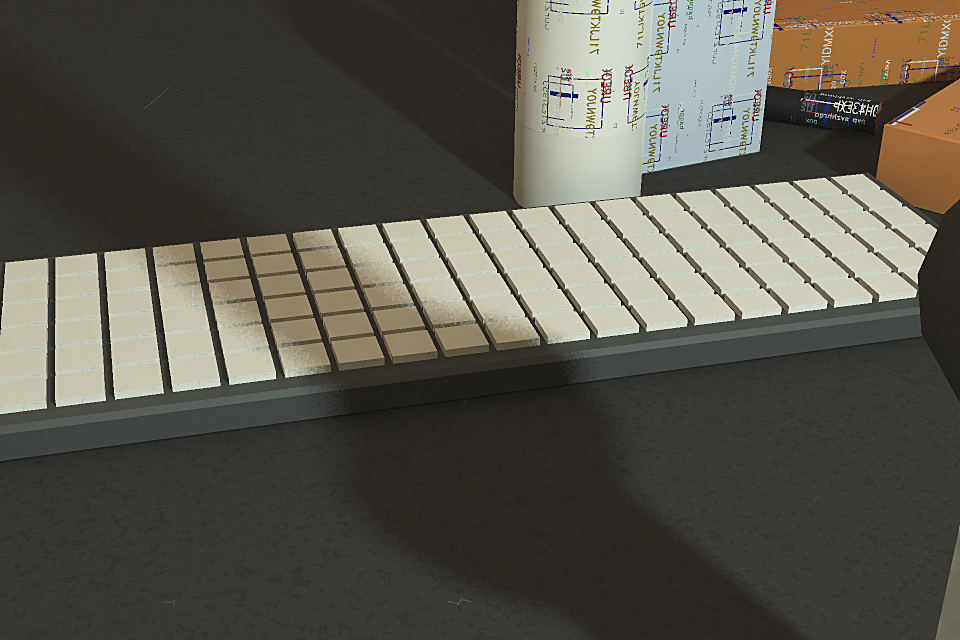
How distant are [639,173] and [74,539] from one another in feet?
1.059

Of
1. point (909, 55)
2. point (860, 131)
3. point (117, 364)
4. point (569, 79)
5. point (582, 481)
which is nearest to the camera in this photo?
point (582, 481)

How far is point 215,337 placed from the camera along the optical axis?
49.9 centimetres

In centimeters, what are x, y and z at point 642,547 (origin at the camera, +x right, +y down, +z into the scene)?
(4.9, 6.9, 41.5)

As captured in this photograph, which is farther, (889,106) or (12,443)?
(889,106)

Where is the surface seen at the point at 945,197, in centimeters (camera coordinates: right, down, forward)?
(21.3, -5.6, 62.9)

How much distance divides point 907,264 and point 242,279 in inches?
10.39

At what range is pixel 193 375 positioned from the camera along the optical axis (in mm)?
469

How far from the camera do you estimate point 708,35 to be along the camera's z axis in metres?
0.655

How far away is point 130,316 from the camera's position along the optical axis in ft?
1.660

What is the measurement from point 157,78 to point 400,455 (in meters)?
0.419

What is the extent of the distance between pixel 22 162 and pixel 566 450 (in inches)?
14.16

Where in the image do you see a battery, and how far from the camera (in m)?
[822,110], 0.722 m

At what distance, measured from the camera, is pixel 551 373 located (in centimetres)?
49.1

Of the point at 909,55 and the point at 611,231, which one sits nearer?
the point at 611,231

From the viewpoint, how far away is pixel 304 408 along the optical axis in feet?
1.544

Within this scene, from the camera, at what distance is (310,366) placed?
47.5 cm

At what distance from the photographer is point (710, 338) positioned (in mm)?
503
